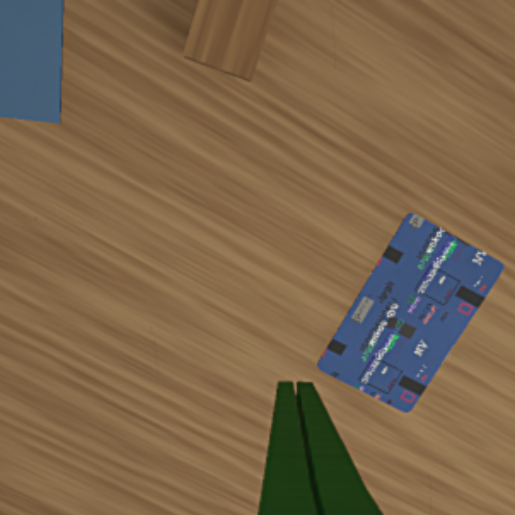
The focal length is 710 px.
Q1. find the forward offset of the card from the fingertips along the approach axis
A rough figure will do.
A1. Roughly 8 inches

Q2. Relative to the gripper's current aim, how far over and up or down is the block seen at (229, 34)? A rough figure will do.
A2. 1 inch left, 3 inches up

Q3. Would the gripper still be short of the block seen at (229, 34) after advancing 10 inches in the direction it points?
A3. No

Q4. Pixel (353, 11) — how much sideways and how much up or down to line up? A rough figure will do.
A4. 1 inch right, 3 inches up

Q5. Which way, and how far, should the hand shift sideways to be centered on the card? A rough figure will do.
A5. 3 inches right

Q6. Does pixel (495, 355) sit on the left-hand side of the gripper in this picture?
A6. No

